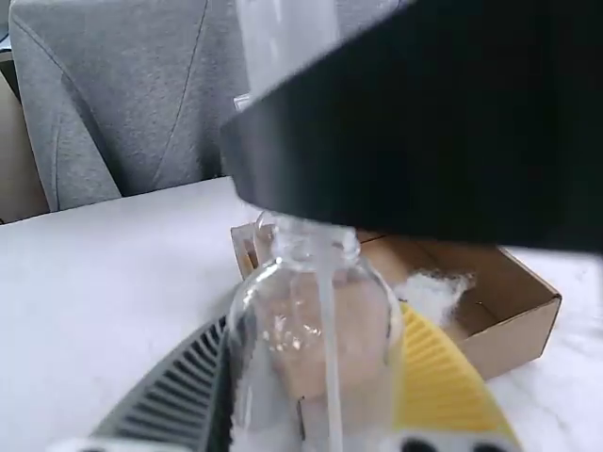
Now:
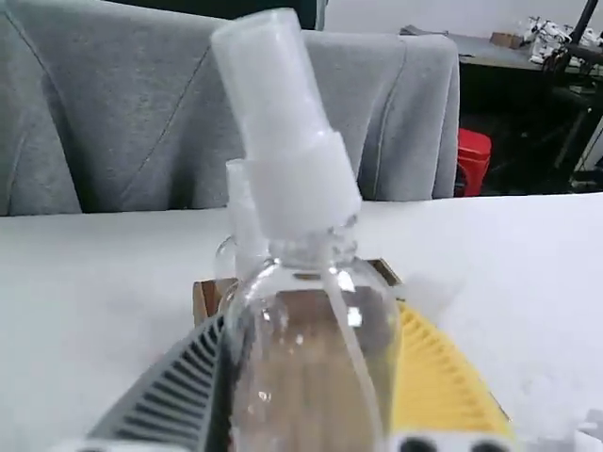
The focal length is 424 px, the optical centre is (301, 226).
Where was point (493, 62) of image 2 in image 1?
out of view
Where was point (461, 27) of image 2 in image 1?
out of view
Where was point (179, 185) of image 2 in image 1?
[207, 155]
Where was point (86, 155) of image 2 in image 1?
[115, 143]
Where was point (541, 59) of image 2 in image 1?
out of view
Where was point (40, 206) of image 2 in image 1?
[84, 198]
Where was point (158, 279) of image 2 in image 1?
[201, 242]
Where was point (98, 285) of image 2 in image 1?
[149, 256]
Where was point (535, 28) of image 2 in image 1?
out of view
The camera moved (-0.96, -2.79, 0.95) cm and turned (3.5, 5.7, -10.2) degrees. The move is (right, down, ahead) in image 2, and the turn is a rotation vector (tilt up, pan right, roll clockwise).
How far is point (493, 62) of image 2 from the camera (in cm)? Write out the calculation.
In image 1: out of view, so can't triangulate
Depth by eye ≈ 179.9 cm
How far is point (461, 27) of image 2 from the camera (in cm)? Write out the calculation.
In image 1: out of view, so can't triangulate
Depth by eye ≈ 211.1 cm
